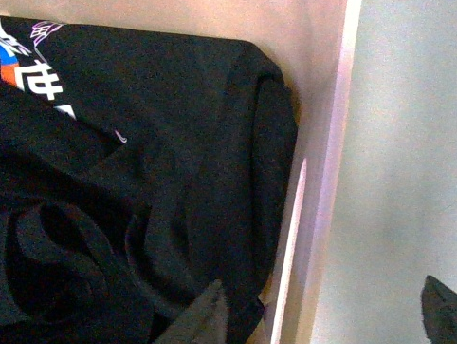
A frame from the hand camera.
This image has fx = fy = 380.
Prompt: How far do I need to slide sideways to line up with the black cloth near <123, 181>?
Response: Left by 0.11 metres

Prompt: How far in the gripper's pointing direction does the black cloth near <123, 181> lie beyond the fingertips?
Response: Approximately 0.13 metres

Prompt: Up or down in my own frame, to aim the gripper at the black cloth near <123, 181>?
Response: Down

